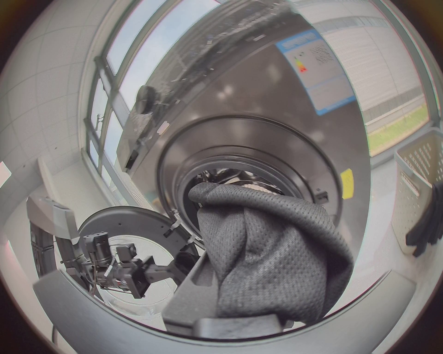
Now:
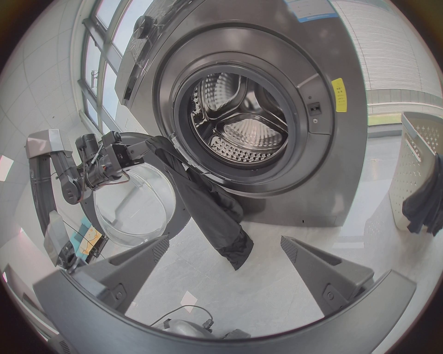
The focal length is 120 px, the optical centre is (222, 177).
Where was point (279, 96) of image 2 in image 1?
[288, 191]
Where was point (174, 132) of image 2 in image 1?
[177, 209]
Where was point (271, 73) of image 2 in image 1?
[281, 169]
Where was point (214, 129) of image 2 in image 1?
hidden
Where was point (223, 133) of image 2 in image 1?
hidden
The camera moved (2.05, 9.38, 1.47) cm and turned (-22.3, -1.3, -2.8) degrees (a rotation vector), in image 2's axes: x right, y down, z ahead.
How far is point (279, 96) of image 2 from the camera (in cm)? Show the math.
In image 1: (288, 191)
Lens distortion: too large to triangulate
Estimated depth ≈ 16.6 cm
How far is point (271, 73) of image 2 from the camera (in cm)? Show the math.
In image 1: (281, 169)
Lens distortion: too large to triangulate
Estimated depth ≈ 14.6 cm
